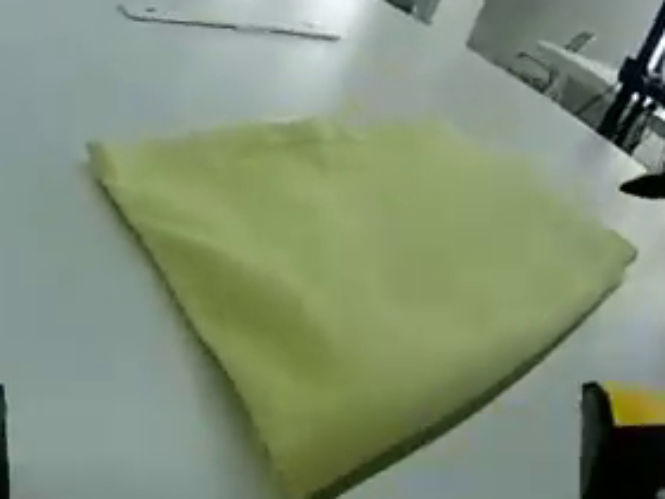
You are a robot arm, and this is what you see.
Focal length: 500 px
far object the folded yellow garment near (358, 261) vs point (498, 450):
the folded yellow garment near (358, 261)
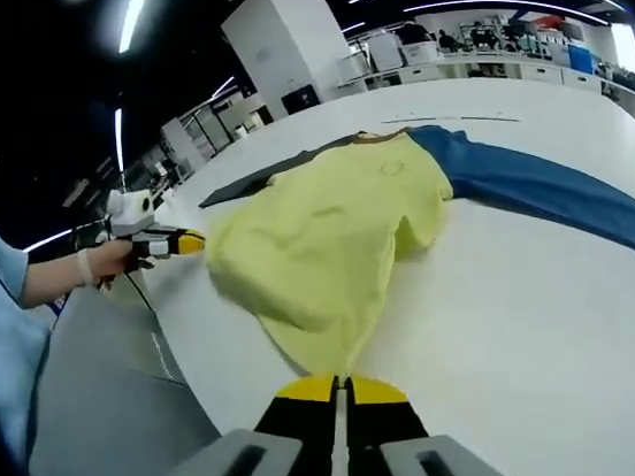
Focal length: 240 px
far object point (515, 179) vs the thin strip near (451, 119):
the thin strip near (451, 119)
